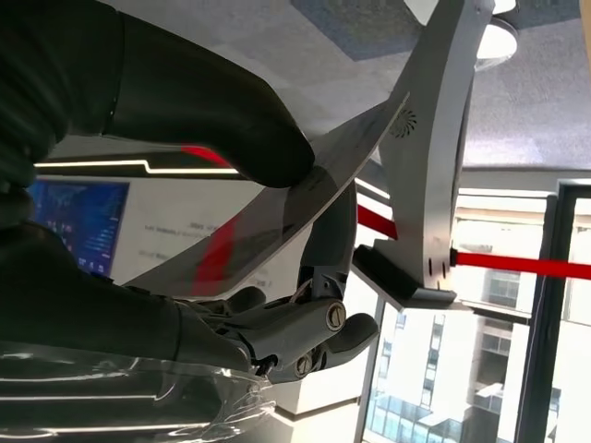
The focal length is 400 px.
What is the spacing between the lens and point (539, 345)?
9.664ft

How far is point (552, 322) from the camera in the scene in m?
2.96

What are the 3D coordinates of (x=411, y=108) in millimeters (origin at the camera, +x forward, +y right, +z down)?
(1191, 350, -341)

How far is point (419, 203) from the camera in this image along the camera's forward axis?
3.711 ft

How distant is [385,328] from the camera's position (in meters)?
3.78

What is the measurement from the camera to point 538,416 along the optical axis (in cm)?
286.2

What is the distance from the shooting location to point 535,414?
9.417 ft

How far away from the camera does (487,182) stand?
3.23 meters

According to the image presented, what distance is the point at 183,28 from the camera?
197.5 centimetres

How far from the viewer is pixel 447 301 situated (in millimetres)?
1177

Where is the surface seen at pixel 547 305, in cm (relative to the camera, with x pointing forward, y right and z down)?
(298.9, 194.5, 65.3)
